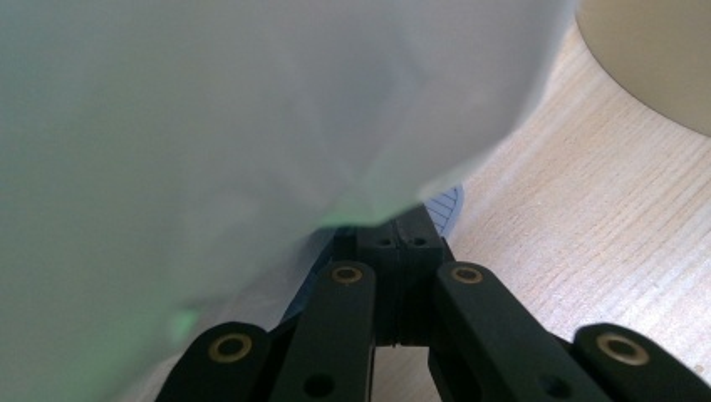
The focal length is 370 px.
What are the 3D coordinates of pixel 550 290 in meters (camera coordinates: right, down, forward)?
(0.057, 0.026, 0.107)

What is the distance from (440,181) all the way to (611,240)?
0.054m

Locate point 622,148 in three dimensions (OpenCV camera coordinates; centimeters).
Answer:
(8.7, -1.7, 11.7)

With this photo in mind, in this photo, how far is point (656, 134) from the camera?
0.117 m

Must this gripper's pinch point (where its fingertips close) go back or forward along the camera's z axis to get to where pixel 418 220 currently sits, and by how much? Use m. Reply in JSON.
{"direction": "back", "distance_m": 0.024}

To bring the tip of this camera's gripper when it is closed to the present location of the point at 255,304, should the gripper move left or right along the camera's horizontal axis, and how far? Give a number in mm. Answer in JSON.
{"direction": "left", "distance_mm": 39}

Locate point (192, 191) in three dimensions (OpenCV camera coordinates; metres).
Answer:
(-0.051, -0.003, 0.114)

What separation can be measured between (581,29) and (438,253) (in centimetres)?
12.1

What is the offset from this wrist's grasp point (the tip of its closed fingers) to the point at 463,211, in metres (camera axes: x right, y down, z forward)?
(0.026, -0.004, 0.006)

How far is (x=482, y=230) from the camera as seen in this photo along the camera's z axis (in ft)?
0.385

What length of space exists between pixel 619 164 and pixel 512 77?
0.145 feet

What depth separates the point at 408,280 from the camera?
7.5cm

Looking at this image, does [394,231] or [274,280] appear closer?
[394,231]

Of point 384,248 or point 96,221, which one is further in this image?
point 96,221

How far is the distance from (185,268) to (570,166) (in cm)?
12.7

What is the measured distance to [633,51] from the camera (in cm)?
12.9

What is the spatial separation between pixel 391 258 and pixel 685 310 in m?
0.087

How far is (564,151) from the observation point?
0.397ft

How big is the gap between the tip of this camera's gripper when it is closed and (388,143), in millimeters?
27

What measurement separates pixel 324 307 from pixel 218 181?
0.071 m

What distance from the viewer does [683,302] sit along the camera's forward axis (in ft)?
0.324

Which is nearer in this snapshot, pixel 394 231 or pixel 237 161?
pixel 394 231

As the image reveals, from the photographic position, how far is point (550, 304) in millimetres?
105

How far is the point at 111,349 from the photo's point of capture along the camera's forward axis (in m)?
0.106

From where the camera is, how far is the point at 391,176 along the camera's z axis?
116 millimetres
